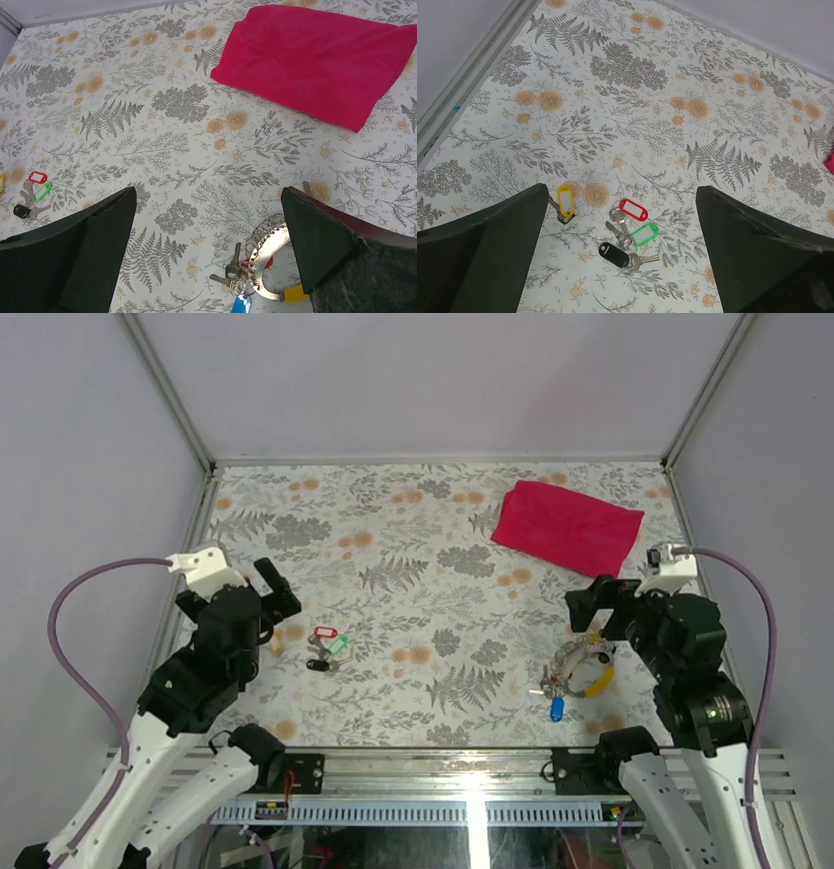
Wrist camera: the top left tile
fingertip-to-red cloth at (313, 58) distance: 0.393 metres
